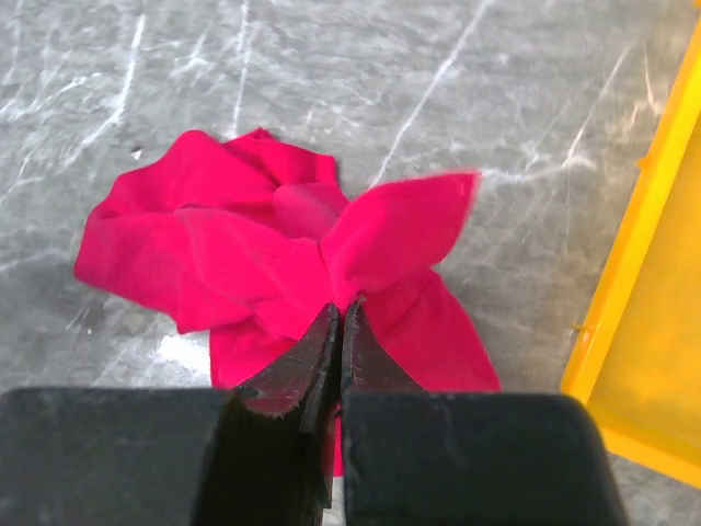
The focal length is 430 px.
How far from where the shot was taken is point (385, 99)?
346 millimetres

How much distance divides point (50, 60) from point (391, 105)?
0.321 meters

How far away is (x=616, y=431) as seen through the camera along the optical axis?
0.257m

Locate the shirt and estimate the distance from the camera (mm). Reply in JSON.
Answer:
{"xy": [219, 251], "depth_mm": 272}

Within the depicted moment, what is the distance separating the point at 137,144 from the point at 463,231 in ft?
0.950

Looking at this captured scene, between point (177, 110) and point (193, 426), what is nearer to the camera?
point (193, 426)

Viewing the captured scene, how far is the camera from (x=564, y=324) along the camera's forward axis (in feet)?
1.032

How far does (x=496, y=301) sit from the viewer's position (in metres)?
0.323

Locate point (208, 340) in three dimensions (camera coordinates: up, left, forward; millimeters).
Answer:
(-65, 124, 354)

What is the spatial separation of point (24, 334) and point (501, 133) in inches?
17.38

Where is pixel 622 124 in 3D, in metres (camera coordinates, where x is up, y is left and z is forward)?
(0.102, -0.197, 0.318)

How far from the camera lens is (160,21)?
381 mm

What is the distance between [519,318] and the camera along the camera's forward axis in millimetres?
320

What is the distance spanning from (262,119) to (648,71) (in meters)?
0.301

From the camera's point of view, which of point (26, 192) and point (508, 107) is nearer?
point (508, 107)

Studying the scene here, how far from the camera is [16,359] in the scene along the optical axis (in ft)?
1.242

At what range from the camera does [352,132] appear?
348 mm

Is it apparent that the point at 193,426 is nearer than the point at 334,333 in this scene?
Yes
